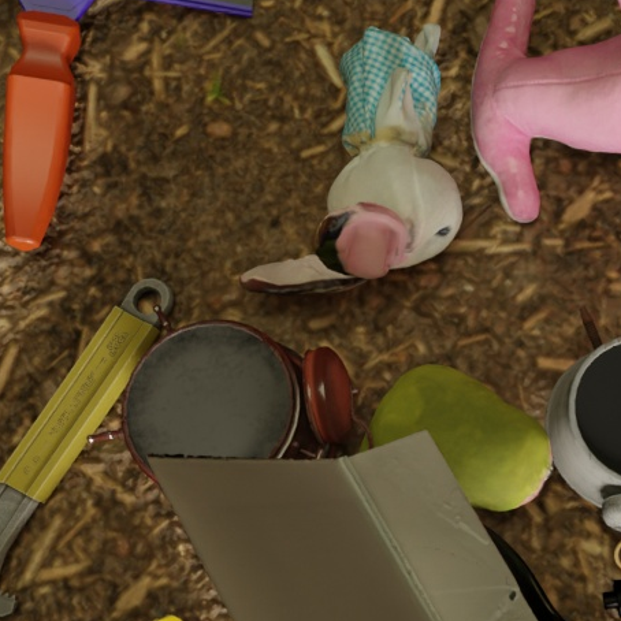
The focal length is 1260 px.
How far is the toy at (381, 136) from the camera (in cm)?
76.4
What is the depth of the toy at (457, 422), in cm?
72.8
